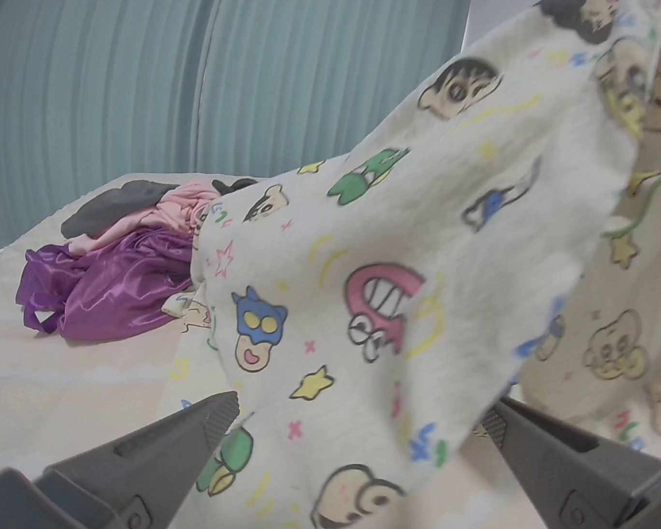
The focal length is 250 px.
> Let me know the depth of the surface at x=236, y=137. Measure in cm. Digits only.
127.1
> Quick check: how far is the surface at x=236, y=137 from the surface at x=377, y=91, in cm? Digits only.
94.8
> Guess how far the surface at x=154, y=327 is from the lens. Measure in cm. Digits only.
19.7
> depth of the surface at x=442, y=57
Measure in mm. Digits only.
1452
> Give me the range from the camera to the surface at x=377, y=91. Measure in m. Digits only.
1.435
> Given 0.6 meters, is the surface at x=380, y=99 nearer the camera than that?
Nope
